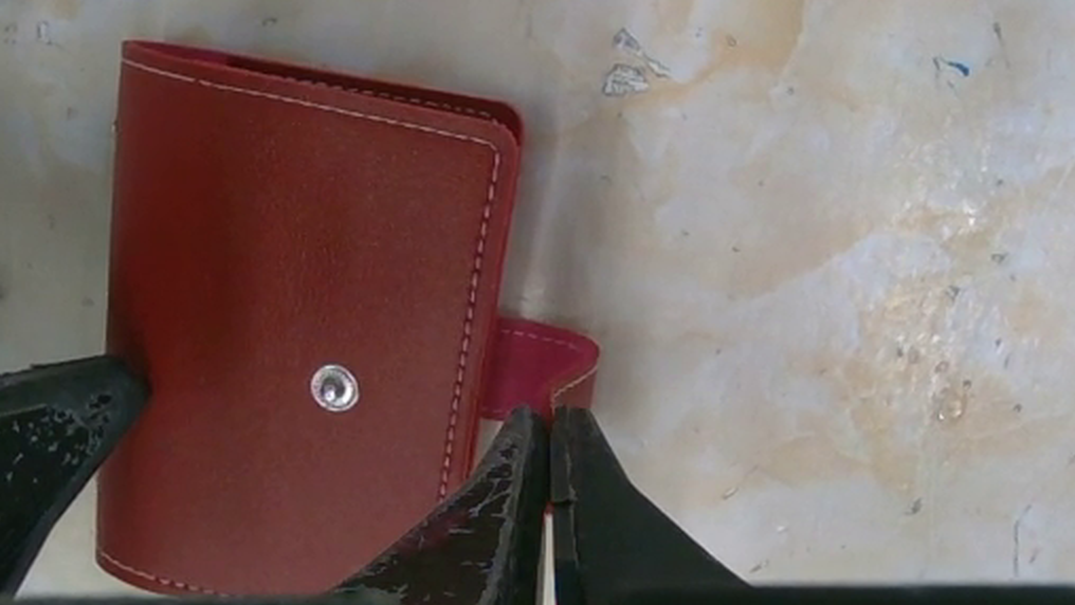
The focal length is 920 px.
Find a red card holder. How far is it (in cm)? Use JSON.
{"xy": [314, 189], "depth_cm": 15.5}
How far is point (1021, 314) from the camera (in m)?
0.17
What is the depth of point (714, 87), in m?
0.17
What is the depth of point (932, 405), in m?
0.18
